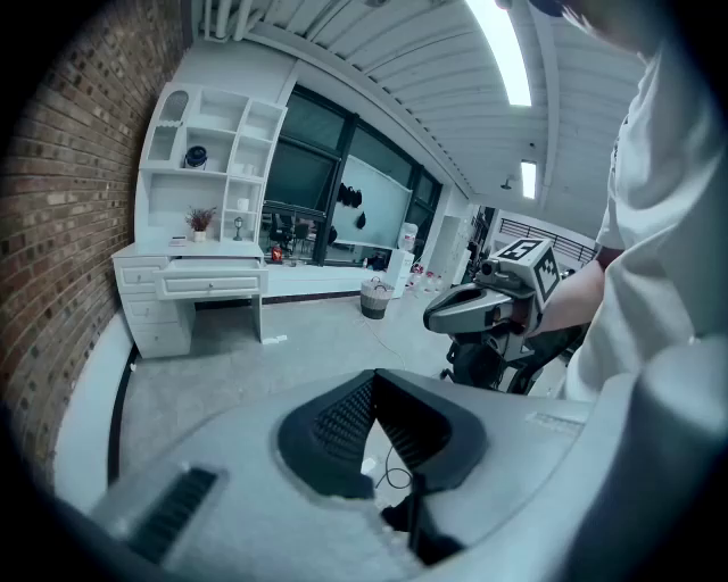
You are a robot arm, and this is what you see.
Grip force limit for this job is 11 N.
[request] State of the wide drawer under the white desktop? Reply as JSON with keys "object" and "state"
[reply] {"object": "wide desk drawer", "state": "open"}
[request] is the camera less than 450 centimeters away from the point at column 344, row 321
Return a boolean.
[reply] True
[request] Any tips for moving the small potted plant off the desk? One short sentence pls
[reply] Grip it gently by the pot, not the stems, and keep it upright.
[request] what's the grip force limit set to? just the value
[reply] 11 N
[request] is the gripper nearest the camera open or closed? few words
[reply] Closed, fingertips touching
